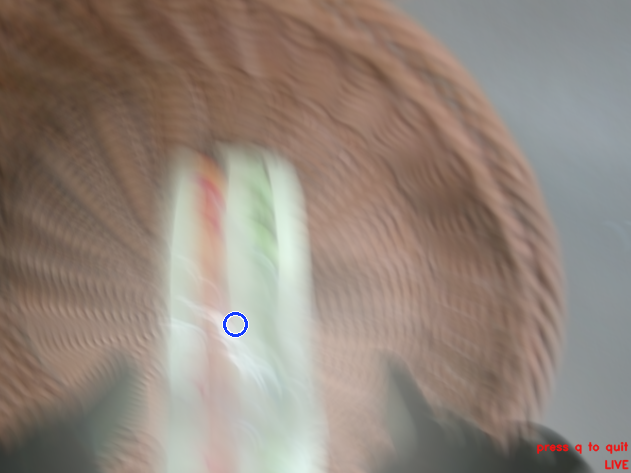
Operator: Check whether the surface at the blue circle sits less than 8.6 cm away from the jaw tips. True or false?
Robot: true
